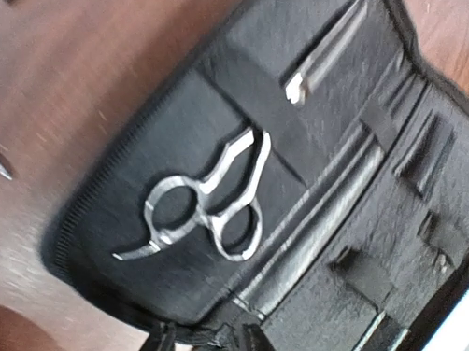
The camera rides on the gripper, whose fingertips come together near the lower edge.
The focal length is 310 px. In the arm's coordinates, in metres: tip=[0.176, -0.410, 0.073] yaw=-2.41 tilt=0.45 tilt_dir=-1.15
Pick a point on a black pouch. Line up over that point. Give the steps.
Black pouch: at (369, 207)
Spot straight below the gripper: (192, 289)
Error right in the picture: about 0.098 m
Error up in the picture: about 0.036 m
Picture right, in the arm's axes = (cos(yaw), sin(yaw)) = (cos(-2.41), sin(-2.41)) = (-0.744, -0.668)
Picture up, in the arm's axes = (-sin(yaw), cos(yaw)) = (0.668, -0.744)
Move = error right * picture right + error up * picture up = 0.098 * (-0.744, -0.668) + 0.036 * (0.668, -0.744) = (-0.049, -0.092) m
New position = tip + move = (0.176, -0.410) + (-0.049, -0.092) = (0.127, -0.502) m
Distance to move = sqrt((-0.049)^2 + (-0.092)^2) = 0.104 m
Lined up before the move (within 0.02 m)? 0.104 >= 0.02, so no
